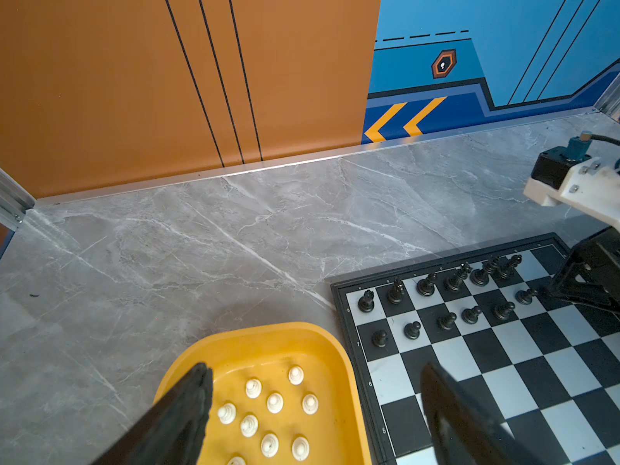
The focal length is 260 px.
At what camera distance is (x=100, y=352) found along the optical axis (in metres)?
0.300

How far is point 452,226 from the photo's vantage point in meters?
0.382

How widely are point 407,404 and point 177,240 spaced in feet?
1.130

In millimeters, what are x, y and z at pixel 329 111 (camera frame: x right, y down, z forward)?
(36, -203, 461)

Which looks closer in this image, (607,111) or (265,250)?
(265,250)

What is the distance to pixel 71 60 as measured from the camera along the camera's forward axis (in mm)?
333

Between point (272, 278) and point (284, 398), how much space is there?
0.130 metres

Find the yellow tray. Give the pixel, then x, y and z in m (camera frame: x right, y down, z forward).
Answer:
(260, 330), at (-0.045, 0.083, 0.241)

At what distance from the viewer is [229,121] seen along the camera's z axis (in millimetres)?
435

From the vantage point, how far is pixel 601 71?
0.525 metres

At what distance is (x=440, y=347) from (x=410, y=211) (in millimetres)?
195

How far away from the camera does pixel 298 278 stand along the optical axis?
0.343 m

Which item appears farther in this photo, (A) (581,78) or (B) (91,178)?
(A) (581,78)

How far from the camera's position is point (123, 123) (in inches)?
15.87

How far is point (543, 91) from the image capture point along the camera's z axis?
530 mm

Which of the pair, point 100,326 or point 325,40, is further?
point 325,40

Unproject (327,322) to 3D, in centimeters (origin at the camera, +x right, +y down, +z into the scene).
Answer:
(2.1, 9.9, 30.9)

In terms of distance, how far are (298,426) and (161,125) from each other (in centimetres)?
43.4
